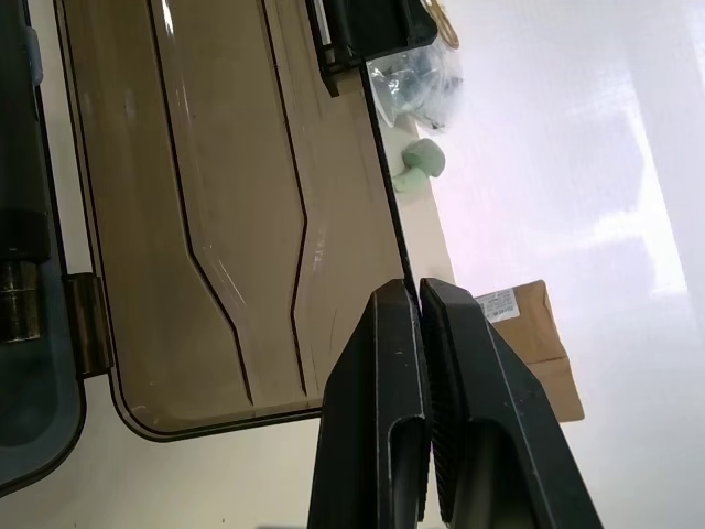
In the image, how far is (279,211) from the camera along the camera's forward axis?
0.132 m

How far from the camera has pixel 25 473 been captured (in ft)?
0.399

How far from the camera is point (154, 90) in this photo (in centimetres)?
14.1

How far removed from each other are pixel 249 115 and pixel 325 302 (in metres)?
0.062

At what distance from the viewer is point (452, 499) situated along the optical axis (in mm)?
65

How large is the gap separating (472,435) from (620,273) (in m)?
0.733

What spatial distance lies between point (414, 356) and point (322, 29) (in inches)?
3.56

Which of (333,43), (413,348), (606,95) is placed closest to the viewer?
(413,348)

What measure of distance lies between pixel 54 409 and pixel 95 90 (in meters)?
0.106

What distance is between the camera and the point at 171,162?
13.9 cm

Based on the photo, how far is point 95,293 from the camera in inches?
5.46

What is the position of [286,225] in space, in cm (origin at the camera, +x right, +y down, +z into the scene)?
(-1.8, -1.1, 13.1)

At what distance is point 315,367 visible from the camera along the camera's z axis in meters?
0.127

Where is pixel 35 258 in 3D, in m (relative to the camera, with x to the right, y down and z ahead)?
(-0.095, -0.002, 0.131)

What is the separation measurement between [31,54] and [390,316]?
0.149 metres

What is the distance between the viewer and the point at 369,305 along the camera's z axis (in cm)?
8.4

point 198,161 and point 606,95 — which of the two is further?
point 606,95

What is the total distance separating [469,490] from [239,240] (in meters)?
0.095

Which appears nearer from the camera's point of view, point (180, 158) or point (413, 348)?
point (413, 348)

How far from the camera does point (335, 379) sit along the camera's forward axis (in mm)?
69

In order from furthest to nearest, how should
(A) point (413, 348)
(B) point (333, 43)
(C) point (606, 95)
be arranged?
(C) point (606, 95)
(B) point (333, 43)
(A) point (413, 348)

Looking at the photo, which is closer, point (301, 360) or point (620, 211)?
point (301, 360)

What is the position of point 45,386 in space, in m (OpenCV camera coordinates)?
(-0.090, 0.037, 0.128)
